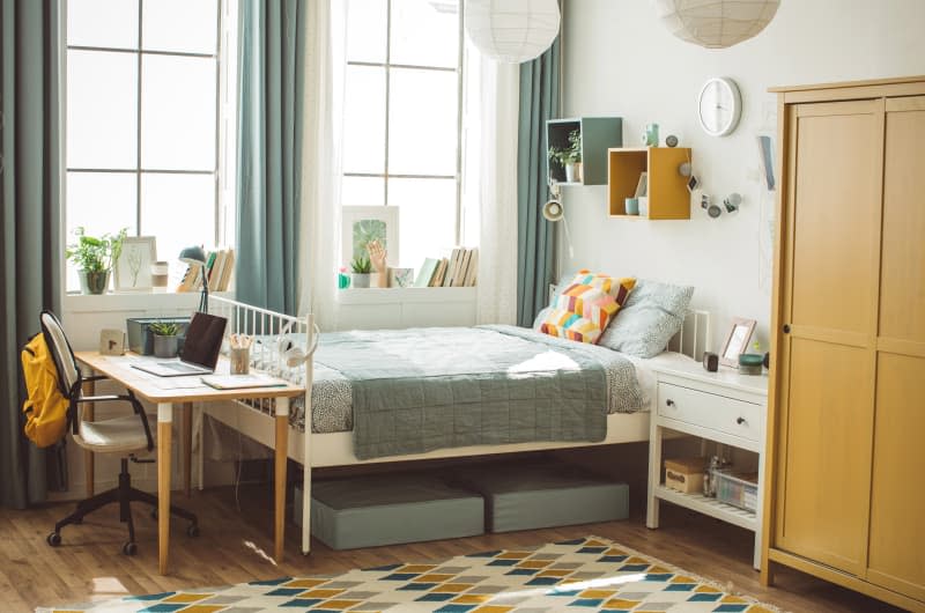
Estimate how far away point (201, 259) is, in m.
5.207
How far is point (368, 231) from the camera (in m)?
5.711
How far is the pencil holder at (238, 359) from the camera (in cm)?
438.7
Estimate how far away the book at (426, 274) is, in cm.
585.9
